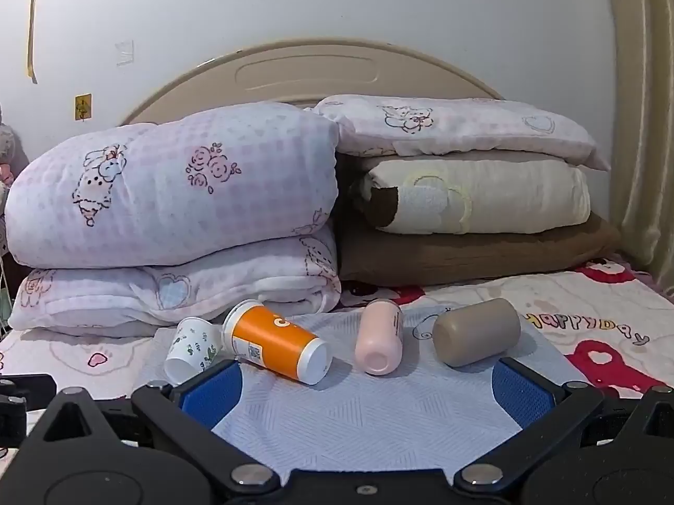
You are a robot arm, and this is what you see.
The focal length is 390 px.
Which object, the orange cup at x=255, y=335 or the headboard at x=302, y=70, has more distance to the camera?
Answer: headboard
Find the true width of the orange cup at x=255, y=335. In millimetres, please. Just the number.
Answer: 67
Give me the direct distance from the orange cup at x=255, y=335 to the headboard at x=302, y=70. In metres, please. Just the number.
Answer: 0.813
